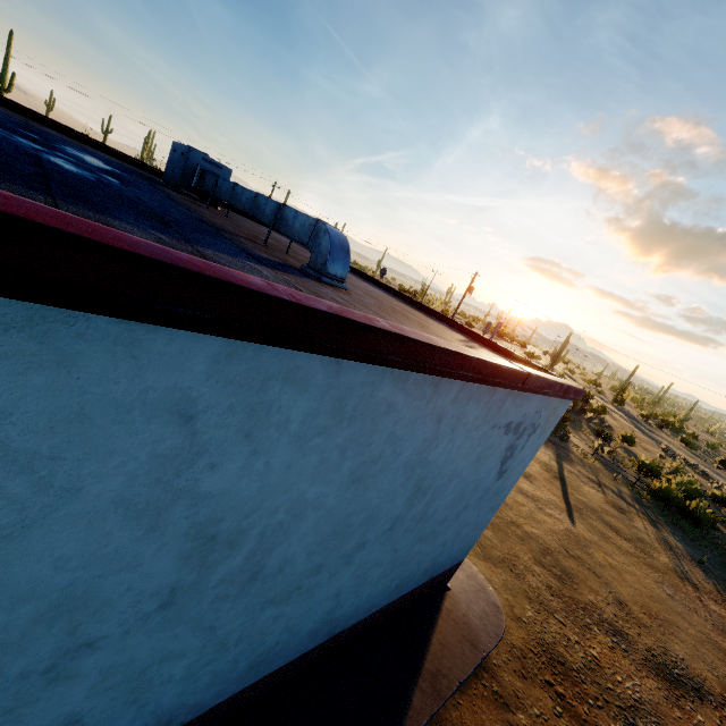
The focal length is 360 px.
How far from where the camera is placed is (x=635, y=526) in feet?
55.9

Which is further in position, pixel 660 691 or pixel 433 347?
pixel 660 691

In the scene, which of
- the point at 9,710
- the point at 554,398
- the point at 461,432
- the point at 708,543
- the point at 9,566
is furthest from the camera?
the point at 708,543

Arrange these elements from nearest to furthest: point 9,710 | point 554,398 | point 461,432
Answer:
point 9,710 < point 461,432 < point 554,398

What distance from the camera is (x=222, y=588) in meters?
2.79

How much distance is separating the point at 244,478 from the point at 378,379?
1.13 metres

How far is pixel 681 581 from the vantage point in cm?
1374

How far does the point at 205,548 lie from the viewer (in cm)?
244

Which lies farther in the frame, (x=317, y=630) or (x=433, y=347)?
(x=317, y=630)

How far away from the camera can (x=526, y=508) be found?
13359mm

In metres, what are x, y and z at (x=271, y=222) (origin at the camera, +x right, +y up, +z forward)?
(-1.46, 2.24, 5.80)

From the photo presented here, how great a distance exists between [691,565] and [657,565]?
3323 mm

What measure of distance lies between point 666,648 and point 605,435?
28.2 meters

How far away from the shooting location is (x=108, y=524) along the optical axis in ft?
6.16

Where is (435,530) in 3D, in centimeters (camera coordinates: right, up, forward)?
(108, -250, 542)

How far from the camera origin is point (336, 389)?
246 cm

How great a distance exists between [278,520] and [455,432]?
217 centimetres

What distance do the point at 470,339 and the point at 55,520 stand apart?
22.3ft

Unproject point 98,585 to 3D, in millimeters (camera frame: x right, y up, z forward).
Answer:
(-1482, -1247, 2031)

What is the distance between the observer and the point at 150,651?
262cm

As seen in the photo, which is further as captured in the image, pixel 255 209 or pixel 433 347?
pixel 255 209

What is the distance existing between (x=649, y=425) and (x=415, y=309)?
259ft

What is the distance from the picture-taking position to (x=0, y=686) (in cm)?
196
